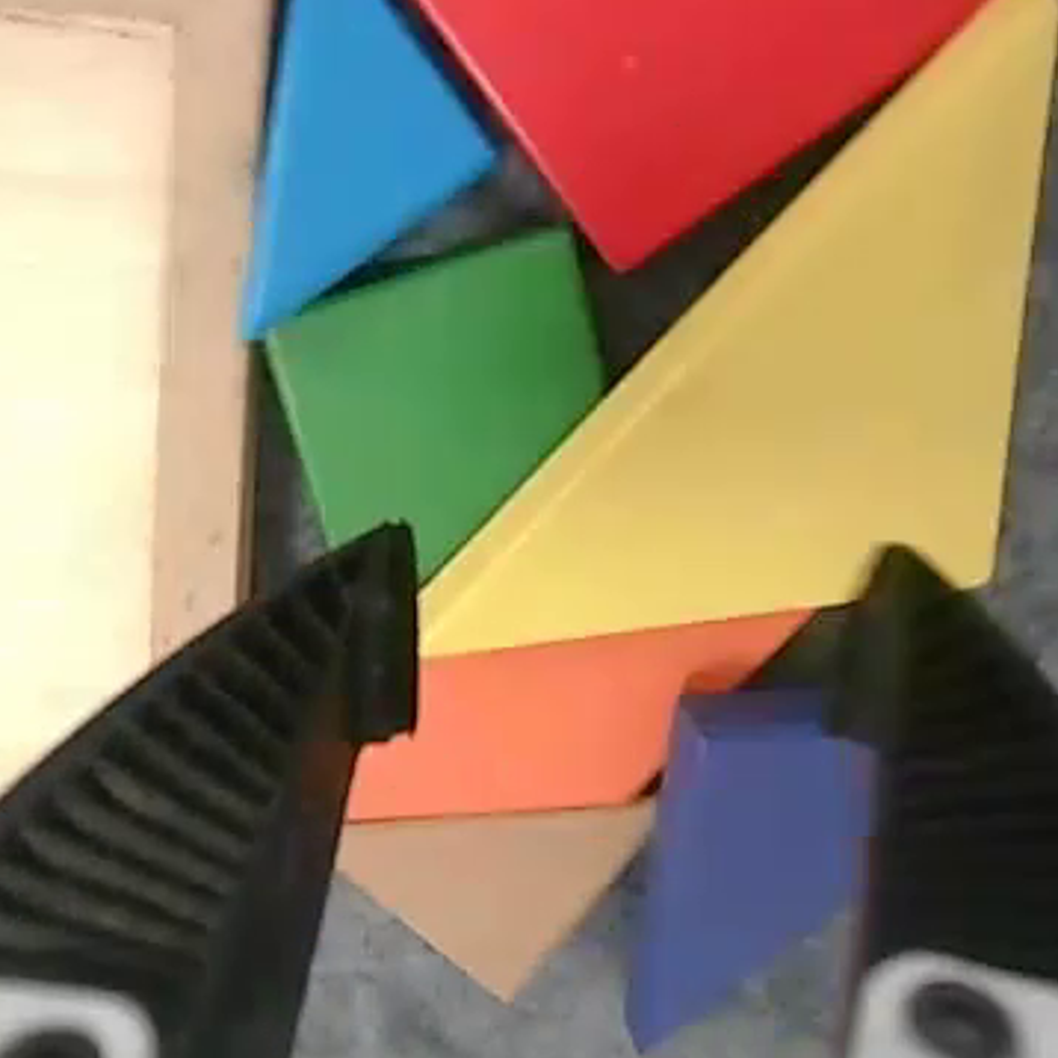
Any idea how wide the green square near x=435, y=379 is? No need to be exact. The estimated width of the green square near x=435, y=379 is 0.04 m.
